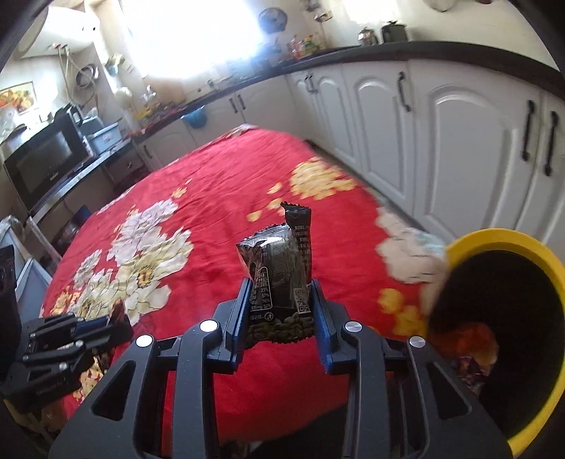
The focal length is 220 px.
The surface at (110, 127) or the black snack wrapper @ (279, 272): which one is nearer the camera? The black snack wrapper @ (279, 272)
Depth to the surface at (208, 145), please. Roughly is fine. About 614 mm
